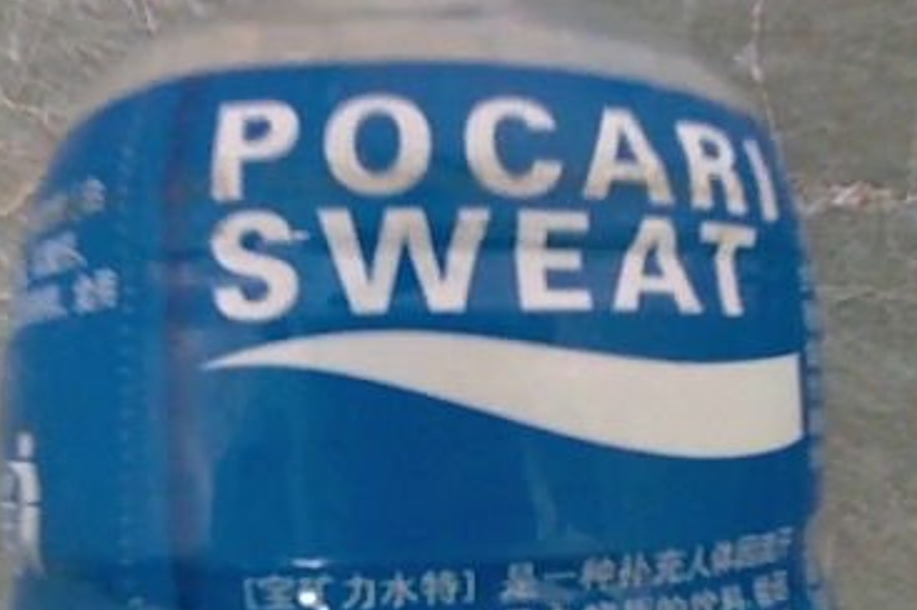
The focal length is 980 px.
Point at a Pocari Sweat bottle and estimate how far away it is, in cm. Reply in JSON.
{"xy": [416, 493], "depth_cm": 5.6}
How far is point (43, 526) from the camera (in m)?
0.061
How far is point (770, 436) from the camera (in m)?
0.065
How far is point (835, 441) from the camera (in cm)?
11.2
